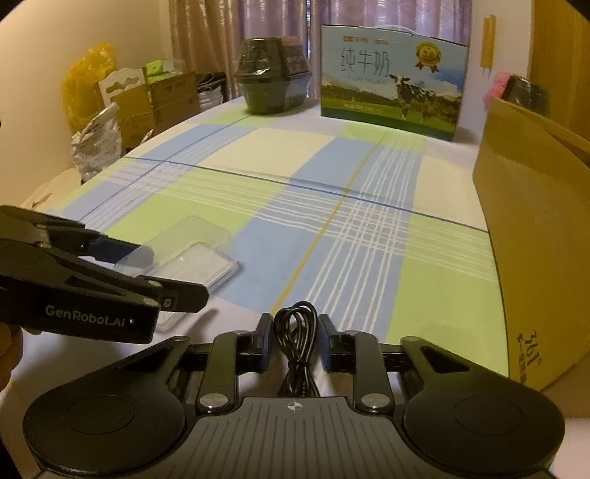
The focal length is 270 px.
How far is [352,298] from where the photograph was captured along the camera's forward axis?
189mm

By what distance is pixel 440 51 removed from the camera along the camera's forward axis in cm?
32.8

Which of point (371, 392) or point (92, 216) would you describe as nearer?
point (371, 392)

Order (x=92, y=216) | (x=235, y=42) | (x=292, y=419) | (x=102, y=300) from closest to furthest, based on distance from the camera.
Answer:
(x=292, y=419), (x=102, y=300), (x=92, y=216), (x=235, y=42)

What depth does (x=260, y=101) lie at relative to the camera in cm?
50.3

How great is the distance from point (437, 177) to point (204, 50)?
5.916 feet

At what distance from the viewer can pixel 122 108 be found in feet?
3.063

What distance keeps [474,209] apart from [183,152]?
428 millimetres

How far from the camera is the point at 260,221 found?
25.9cm

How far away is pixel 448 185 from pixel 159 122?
3.783 feet

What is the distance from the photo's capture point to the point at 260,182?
1.033 ft

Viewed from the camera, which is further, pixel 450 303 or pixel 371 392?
pixel 450 303

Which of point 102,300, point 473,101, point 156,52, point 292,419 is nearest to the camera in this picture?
point 292,419

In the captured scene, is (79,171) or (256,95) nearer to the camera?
(256,95)

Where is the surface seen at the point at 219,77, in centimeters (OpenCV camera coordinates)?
(-43.8, -103.9, 133.0)

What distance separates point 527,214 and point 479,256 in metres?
0.071

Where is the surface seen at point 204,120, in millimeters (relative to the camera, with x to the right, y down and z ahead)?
(-194, -290, 524)

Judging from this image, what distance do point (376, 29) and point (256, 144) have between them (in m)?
0.309

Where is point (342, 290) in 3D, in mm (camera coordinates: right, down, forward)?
(34, 25, 195)

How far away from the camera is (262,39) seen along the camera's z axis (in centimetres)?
41.5

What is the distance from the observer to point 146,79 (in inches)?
43.84

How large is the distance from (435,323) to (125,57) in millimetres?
2066

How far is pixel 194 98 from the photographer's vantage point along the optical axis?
3.917 ft
